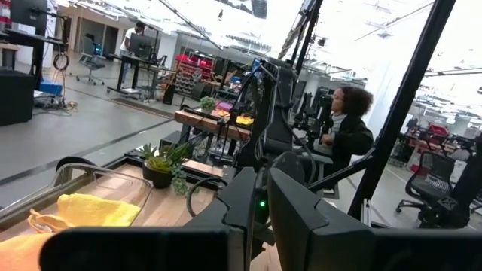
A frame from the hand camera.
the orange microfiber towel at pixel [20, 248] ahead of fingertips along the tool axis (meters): 0.152
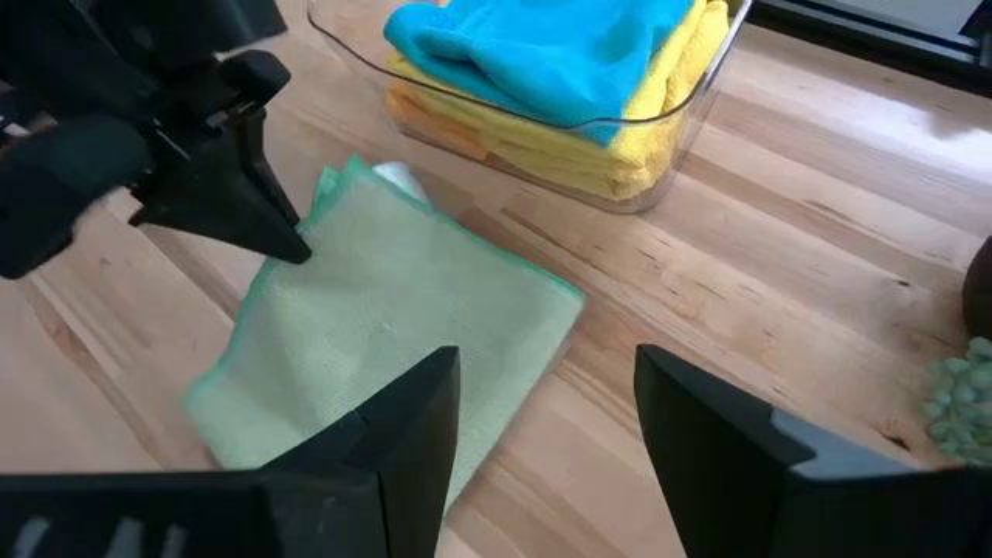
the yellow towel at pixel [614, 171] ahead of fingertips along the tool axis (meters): 0.208
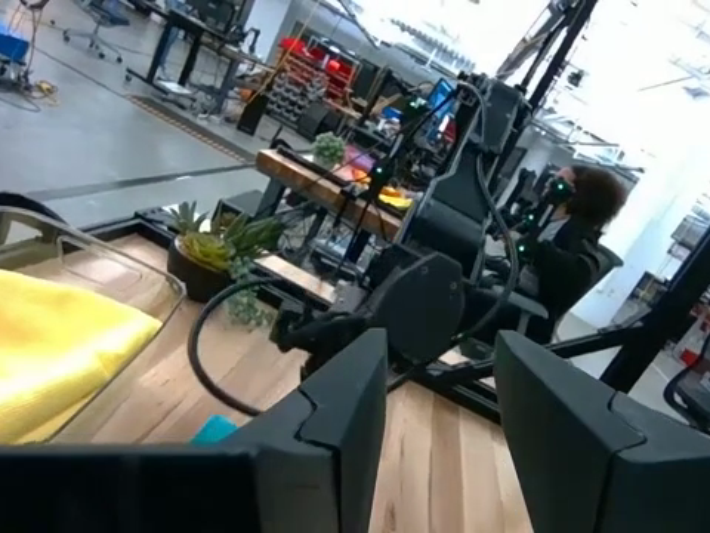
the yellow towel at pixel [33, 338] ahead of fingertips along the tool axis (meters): 0.204
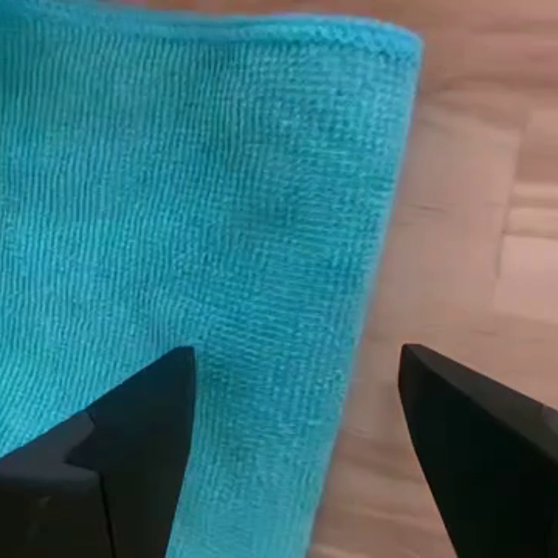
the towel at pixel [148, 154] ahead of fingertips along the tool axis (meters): 0.031
